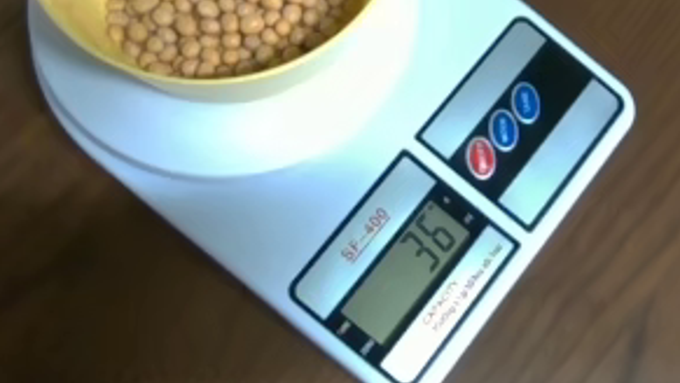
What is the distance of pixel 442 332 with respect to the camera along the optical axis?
265 mm

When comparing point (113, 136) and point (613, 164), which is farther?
point (613, 164)

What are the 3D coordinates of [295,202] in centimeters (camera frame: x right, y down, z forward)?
(-1.5, 0.4, 27.2)

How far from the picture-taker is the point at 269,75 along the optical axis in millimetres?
221

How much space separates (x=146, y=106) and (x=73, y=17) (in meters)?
0.039

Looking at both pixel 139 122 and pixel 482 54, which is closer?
pixel 139 122

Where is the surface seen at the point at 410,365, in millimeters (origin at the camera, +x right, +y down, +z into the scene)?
(25, 60, 261)

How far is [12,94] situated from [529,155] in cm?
20.5

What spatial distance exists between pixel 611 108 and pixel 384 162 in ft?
0.303

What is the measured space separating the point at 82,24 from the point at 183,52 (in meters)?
0.032

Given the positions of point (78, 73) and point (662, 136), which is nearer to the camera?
point (78, 73)

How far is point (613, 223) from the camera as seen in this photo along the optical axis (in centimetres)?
29.1

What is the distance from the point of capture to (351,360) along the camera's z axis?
0.260 metres

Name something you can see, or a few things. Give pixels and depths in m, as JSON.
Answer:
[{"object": "scale", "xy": [452, 199], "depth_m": 0.276}]

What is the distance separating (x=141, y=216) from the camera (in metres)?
0.297

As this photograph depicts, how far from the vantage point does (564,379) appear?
0.903 ft

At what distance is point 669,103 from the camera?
12.03 inches

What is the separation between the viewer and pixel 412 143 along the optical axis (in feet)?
0.916
